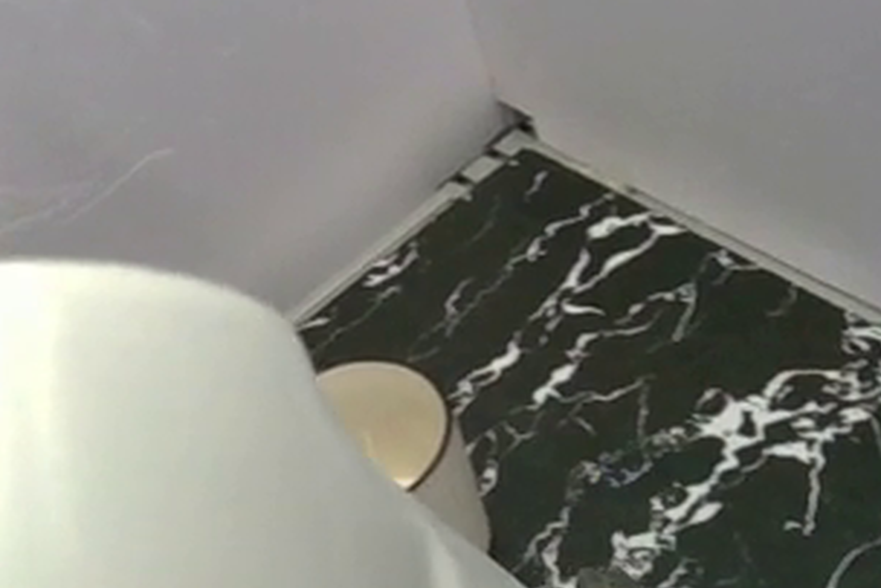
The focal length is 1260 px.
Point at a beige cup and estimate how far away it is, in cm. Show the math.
Location: (383, 398)
Edge pixels: (345, 365), (481, 501)
Span in the image = sqrt((481 - 345)^2 + (501 - 365)^2) = 192 px
Real span: about 8.5 cm
Distance from the camera = focal length * real span / span in the image = 1260 * 8.5 / 192 = 55.8 cm
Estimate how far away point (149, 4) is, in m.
0.63
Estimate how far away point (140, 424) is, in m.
0.07
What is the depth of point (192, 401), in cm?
7.3
